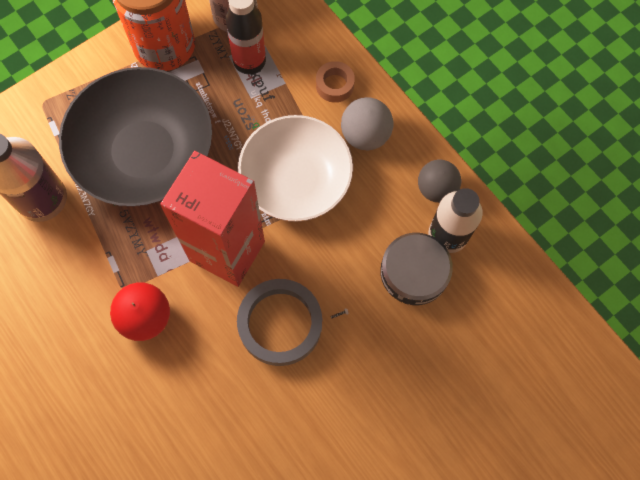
Straight-line distance, the ball at pixel x=438, y=180 to the bowl at pixel x=297, y=167? 183 millimetres
Tell me the distance between pixel x=12, y=175 and the bottle at pixel x=456, y=219. 501 millimetres
How far is the bowl at pixel x=297, y=167 from where the picture was taken? 1021 millimetres
